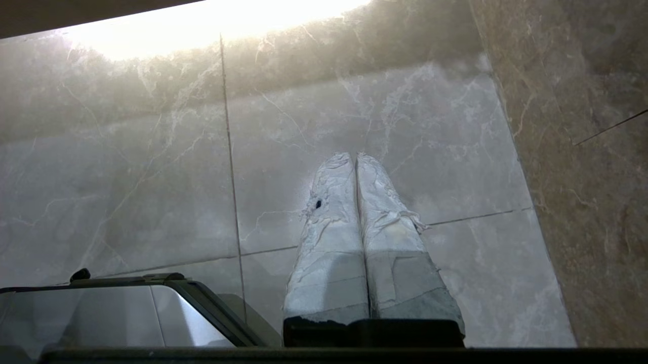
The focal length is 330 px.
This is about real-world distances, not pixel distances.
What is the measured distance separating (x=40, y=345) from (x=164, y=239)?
0.272 metres

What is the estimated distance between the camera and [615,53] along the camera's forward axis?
389 mm

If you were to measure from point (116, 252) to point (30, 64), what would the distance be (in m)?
0.499

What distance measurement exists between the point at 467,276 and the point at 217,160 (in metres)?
0.525

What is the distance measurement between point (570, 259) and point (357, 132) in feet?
1.401

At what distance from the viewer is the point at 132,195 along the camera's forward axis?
25.99 inches

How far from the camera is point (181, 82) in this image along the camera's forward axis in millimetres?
712

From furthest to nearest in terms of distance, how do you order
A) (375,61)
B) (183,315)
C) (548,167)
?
(375,61)
(548,167)
(183,315)

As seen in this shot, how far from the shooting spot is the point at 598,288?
48.6 centimetres

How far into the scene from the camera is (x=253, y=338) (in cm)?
41.8

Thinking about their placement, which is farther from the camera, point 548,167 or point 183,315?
point 548,167

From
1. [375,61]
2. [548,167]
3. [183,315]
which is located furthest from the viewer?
[375,61]

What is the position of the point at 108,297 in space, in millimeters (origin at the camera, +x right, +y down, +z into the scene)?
(-256, 136, 383)

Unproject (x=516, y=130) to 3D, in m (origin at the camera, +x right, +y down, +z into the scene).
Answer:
(0.360, -0.098, 0.614)

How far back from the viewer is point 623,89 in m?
0.387

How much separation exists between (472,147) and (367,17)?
1.185 feet

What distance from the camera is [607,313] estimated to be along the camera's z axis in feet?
1.564

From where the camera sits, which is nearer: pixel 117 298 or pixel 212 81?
pixel 117 298

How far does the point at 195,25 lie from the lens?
2.436ft

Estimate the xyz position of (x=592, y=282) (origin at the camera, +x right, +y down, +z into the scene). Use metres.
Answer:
(0.409, 0.154, 0.495)

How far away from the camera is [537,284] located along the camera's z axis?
57.2 cm

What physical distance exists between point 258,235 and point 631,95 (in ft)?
1.905

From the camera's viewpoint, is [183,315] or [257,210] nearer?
[183,315]
